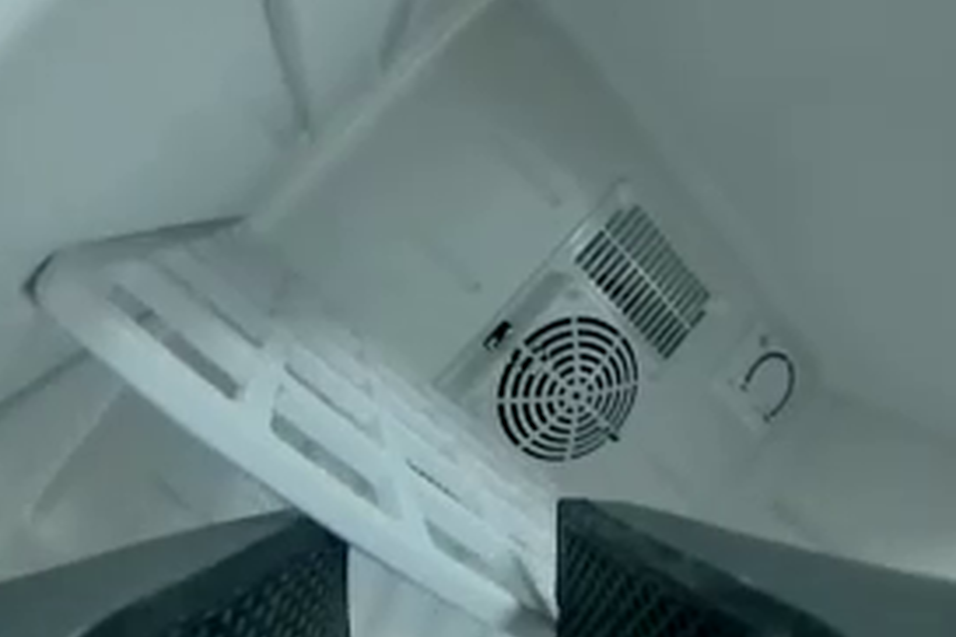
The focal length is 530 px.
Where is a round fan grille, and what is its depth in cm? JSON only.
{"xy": [565, 397], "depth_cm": 26.4}
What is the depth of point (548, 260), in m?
0.263
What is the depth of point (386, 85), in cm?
23.1
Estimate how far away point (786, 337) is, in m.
0.305
